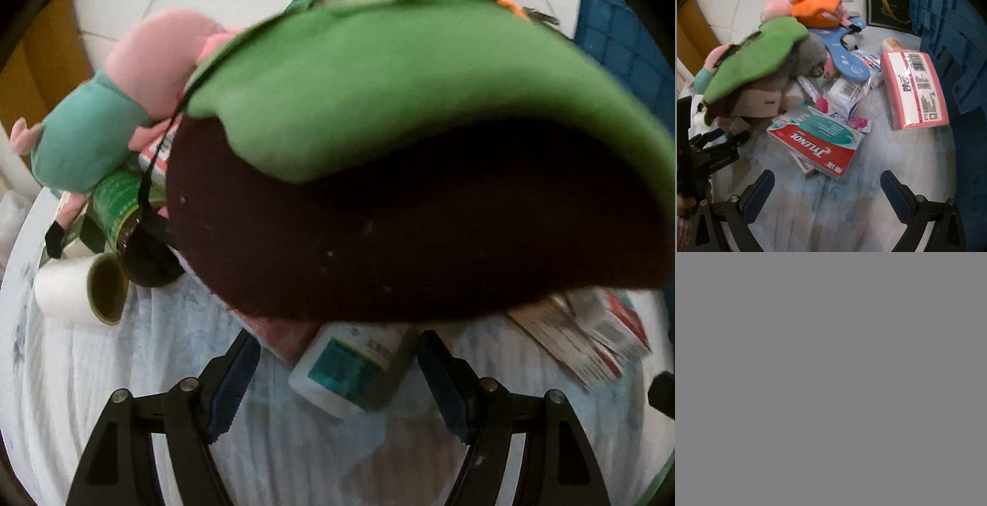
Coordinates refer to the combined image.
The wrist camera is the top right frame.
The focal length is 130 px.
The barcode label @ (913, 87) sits 14.6 centimetres from the camera.
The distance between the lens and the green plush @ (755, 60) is 12.3 centimetres.
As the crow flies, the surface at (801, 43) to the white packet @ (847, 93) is 10.7 centimetres.
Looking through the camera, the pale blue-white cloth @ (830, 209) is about 14.6 centimetres away.
